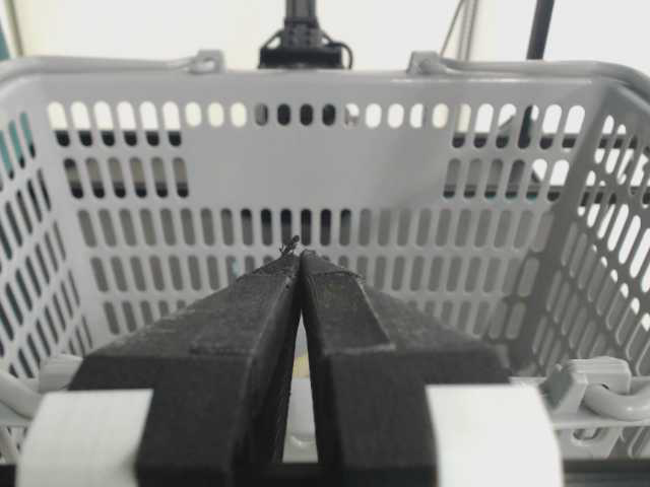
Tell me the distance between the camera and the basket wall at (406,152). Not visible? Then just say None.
45.0 cm
